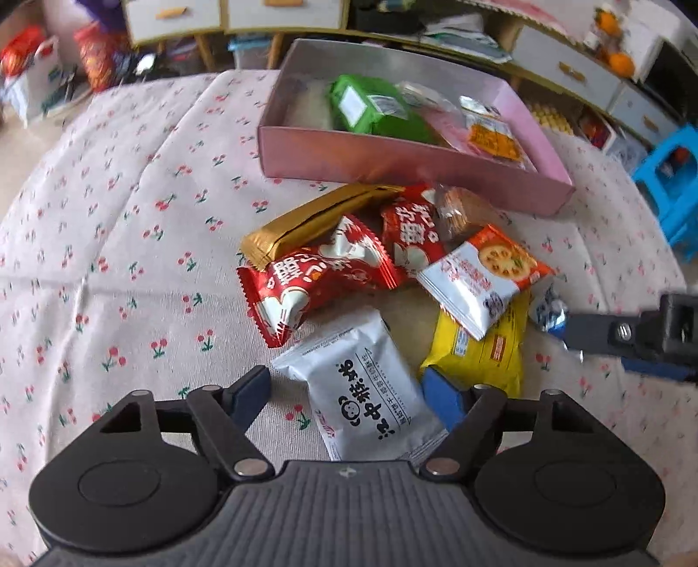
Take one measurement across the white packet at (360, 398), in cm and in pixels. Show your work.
Real size ~ 5.1 cm
Edges: (317, 426), (408, 368)
Size in the image = sqrt((408 - 317)**2 + (426 - 368)**2) = 108 px
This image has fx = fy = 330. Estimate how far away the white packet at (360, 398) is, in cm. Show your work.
Depth = focal length * real size / size in the image = 330 * 5.1 / 108 = 15.6 cm
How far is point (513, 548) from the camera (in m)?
0.035
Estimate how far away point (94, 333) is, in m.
0.157
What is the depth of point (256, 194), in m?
0.215
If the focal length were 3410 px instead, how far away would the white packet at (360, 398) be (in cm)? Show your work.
Depth = focal length * real size / size in the image = 3410 * 5.1 / 108 = 161.0 cm
